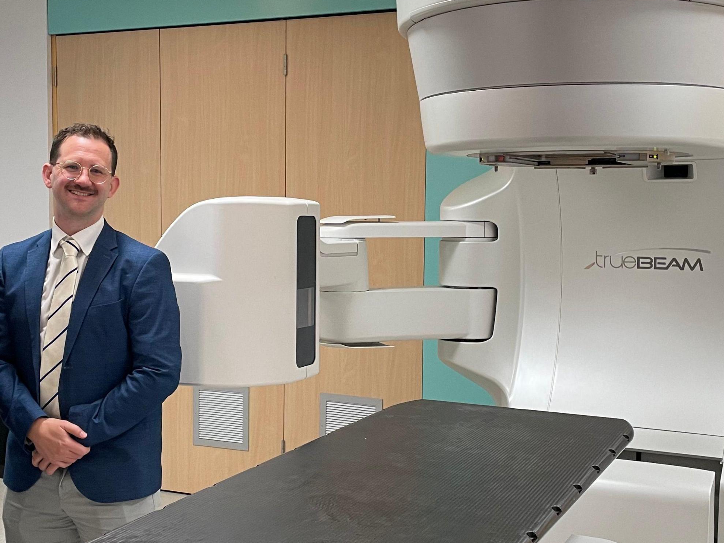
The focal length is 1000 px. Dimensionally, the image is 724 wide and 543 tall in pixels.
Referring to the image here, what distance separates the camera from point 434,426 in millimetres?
1657

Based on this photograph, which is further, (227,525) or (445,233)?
(445,233)

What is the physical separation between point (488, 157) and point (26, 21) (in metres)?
3.00

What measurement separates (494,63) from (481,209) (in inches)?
30.9

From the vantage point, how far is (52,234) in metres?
1.85

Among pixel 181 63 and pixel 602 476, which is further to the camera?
pixel 181 63

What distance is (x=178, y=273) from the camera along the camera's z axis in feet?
5.41

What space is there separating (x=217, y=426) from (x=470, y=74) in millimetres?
2687

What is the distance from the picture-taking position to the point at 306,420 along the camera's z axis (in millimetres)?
3705

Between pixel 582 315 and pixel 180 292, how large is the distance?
858 millimetres

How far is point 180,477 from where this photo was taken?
392 centimetres

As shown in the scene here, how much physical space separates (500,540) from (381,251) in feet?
8.04

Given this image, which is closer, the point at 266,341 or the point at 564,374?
the point at 266,341

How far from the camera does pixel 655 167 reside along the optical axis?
1.96 meters

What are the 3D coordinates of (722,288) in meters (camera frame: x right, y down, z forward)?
(0.69, 0.03, 1.94)

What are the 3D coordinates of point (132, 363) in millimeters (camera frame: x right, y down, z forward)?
(-417, 168, 1793)

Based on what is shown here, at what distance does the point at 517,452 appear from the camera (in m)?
1.48

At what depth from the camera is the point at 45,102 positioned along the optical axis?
401 cm

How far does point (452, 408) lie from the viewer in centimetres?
182

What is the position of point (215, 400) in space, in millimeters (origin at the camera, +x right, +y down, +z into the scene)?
(-570, 500, 3845)

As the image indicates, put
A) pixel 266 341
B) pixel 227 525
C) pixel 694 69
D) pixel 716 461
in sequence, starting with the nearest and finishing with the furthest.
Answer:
pixel 227 525
pixel 694 69
pixel 266 341
pixel 716 461

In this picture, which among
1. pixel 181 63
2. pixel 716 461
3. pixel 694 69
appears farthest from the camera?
pixel 181 63

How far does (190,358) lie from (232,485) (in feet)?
1.34
